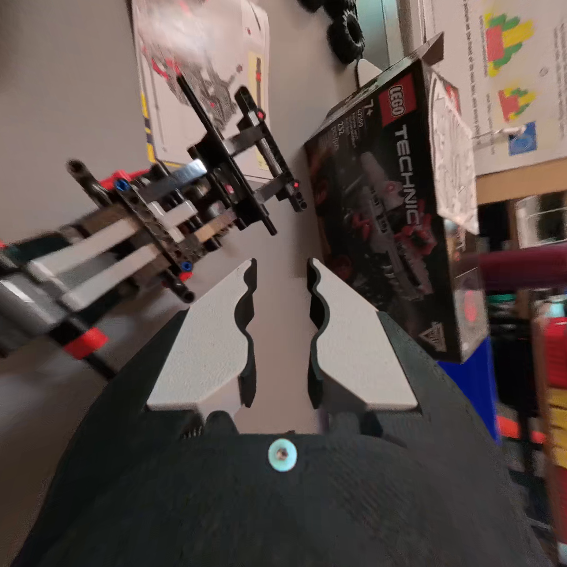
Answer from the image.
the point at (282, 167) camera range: 16.9 cm
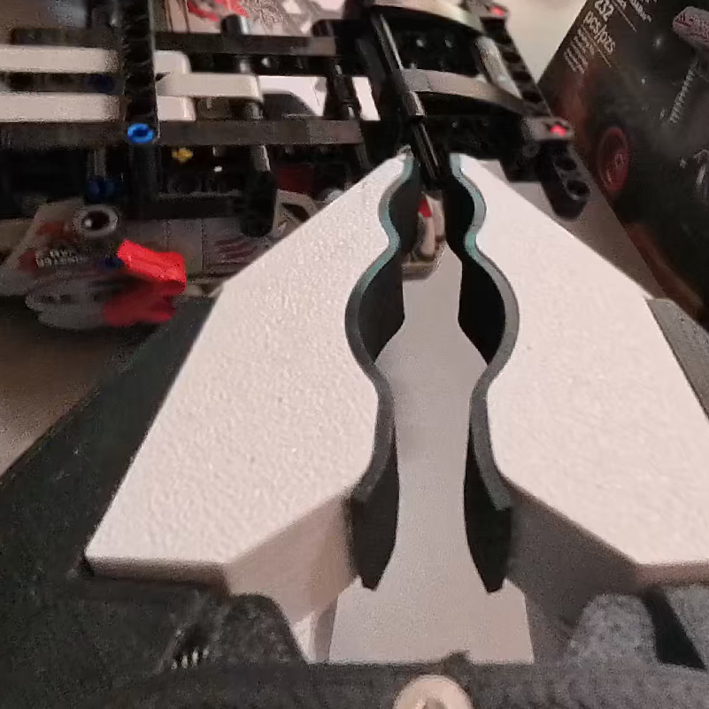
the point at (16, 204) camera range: 16.4 cm
